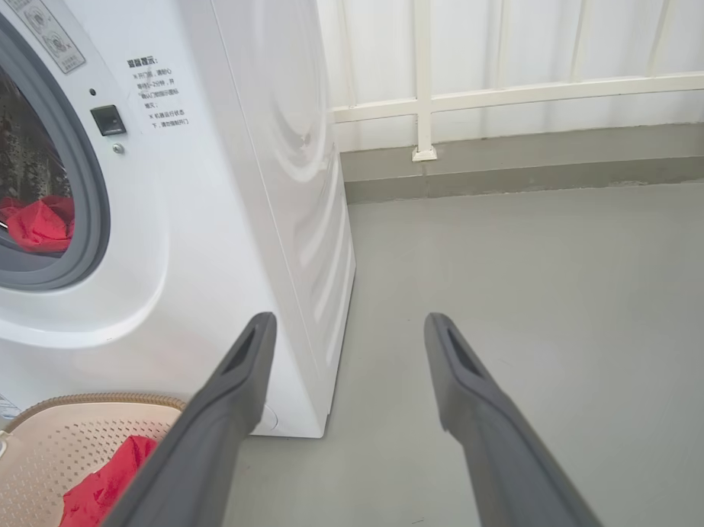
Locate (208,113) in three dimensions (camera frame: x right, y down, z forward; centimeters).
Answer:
(-10.3, -10.6, 26.9)

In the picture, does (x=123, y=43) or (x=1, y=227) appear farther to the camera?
(x=1, y=227)

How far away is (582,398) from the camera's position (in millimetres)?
552

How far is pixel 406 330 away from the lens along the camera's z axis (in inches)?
28.14

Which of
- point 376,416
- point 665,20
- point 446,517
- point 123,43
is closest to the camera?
point 123,43

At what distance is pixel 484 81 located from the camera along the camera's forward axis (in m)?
1.147

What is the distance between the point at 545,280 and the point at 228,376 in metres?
0.820

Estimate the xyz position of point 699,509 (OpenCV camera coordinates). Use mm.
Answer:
(409, 288, 410)

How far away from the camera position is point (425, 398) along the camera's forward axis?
58.6 cm

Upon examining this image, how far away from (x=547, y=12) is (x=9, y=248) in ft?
4.202

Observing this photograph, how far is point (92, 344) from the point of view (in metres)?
0.440

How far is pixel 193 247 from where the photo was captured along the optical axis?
1.097 ft

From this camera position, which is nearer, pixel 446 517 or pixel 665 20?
pixel 446 517

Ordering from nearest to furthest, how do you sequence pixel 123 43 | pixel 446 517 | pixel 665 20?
pixel 123 43, pixel 446 517, pixel 665 20

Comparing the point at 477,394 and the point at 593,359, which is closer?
the point at 477,394

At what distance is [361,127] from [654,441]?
1.112 meters

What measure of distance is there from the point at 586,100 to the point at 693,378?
0.960m

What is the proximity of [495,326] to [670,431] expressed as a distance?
287mm

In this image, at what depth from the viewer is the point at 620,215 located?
3.074 feet

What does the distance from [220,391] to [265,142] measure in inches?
12.60

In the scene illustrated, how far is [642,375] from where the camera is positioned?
1.869ft

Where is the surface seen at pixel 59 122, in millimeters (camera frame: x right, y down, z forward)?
(-238, -115, 297)

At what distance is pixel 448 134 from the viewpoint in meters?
1.306
